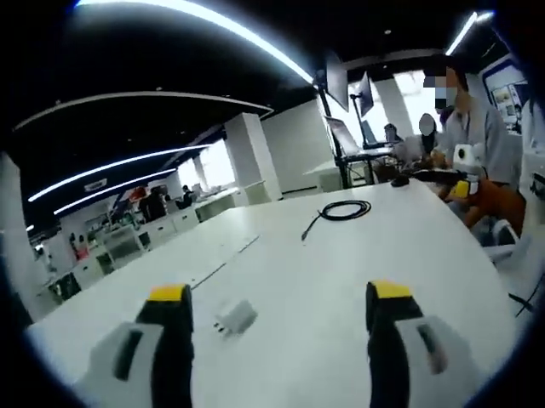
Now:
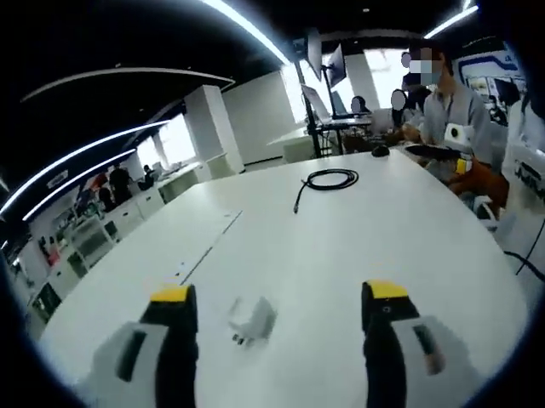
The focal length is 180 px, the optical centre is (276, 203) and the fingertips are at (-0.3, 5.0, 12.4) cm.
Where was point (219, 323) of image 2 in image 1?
[211, 320]
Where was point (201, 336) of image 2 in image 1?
[196, 336]
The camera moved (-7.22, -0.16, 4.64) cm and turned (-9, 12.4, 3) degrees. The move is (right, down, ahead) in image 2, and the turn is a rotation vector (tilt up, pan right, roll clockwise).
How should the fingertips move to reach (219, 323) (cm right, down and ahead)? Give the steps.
Same point in image 1: (211, 320)
Lens distortion: noticeable, but triangulation still works here
Without the rotation = (211, 320) rotated by (9, -12.4, -3) degrees = (177, 297)
Parallax in x = 177 - 219 = -42 px
Pixels from centre = 177 - 276 = -99 px
Depth = (focal length × move right - pixels from centre × move ahead) / parallax = (180 × (-7.22) - (-99) × 4.64) / (-42) = (-1299.6 - (-459.36)) / (-42) = -840.24 / (-42) = 20.0 cm
Right of the camera ≈ -7.9 cm
Down from the camera ≈ 16.7 cm
Offset = (right, down, depth) - fingertips = (-7.9, 16.7, 20.0) - (-0.3, 5.0, 12.4) = (-7.6, 11.7, 7.6) cm
Between the fingers? no
